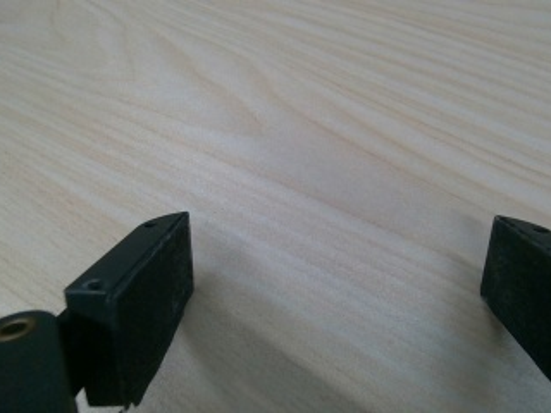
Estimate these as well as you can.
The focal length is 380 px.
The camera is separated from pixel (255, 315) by 10 cm.
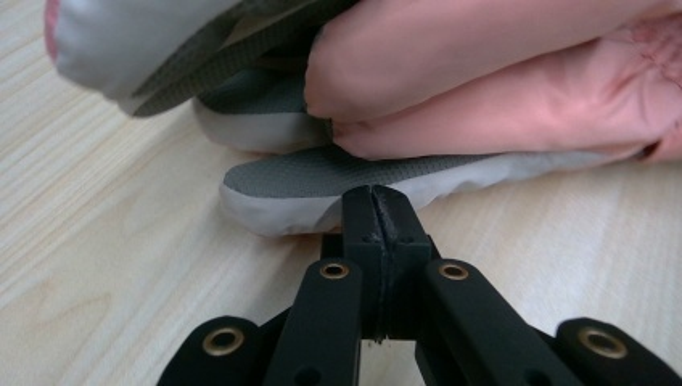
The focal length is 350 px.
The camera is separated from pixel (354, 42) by 8 cm.
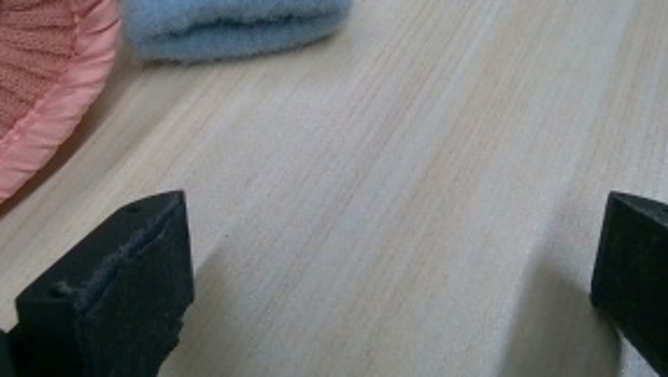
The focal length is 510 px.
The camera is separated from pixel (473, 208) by 11 cm.
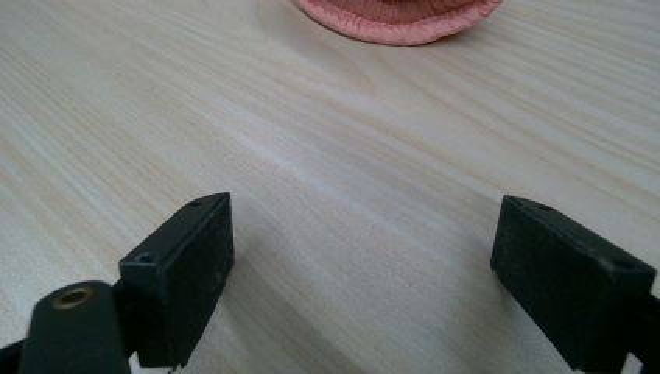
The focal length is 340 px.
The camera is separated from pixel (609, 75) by 14 cm.
